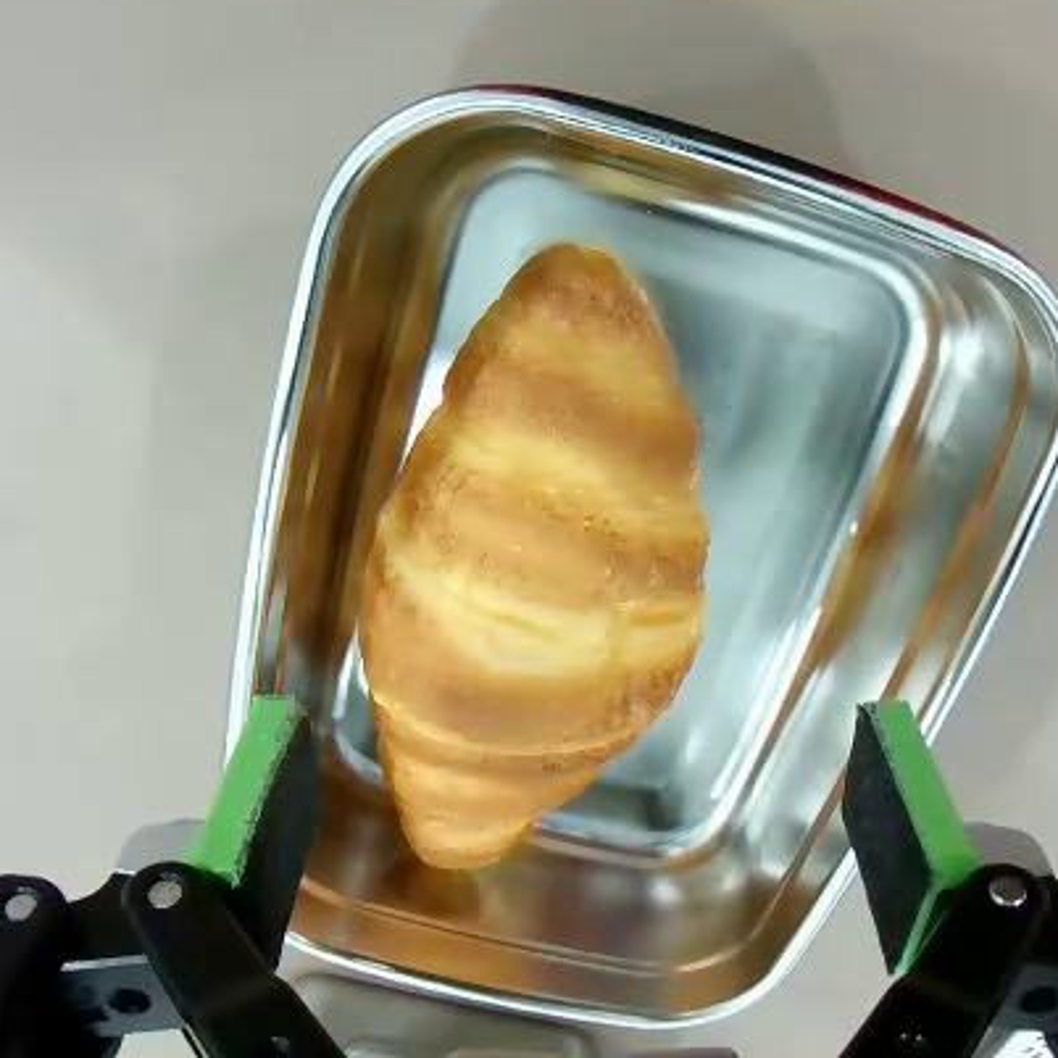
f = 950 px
What's the camera's distance to the golden croissant (m)? Leave out the unit.
Answer: 0.168
I need the width of the golden croissant. Use m. Leave out the unit.
Answer: 0.063
